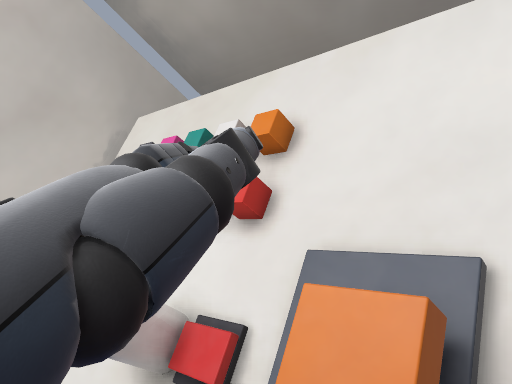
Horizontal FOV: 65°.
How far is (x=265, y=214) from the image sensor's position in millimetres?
534

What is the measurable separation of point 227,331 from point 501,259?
0.271 metres

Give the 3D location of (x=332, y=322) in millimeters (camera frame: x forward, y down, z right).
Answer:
(293, 95, 56)

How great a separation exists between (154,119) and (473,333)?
2.737ft

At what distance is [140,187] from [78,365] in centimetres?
3.5

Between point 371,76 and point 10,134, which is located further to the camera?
point 10,134

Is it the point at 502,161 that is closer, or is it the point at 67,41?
the point at 502,161

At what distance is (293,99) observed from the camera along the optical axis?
0.641m

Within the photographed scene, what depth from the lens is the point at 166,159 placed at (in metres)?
0.126

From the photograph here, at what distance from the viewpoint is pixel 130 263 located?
0.241 ft

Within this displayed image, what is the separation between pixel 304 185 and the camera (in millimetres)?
517

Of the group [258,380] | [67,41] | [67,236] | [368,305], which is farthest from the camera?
[67,41]

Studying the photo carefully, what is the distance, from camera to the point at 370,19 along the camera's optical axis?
900mm

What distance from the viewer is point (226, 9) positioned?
100.8cm

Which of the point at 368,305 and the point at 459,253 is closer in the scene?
the point at 368,305

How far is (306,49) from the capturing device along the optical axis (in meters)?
1.035

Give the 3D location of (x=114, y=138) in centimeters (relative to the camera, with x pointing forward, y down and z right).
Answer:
(105.5, -14.0, -37.1)

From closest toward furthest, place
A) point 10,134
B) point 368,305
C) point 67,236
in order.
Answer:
point 67,236 < point 368,305 < point 10,134

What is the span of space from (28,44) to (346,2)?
721 mm

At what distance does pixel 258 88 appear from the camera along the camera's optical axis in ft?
2.402

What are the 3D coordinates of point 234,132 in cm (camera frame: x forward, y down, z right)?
(13.0, -1.9, -0.7)

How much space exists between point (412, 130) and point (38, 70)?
0.852 meters
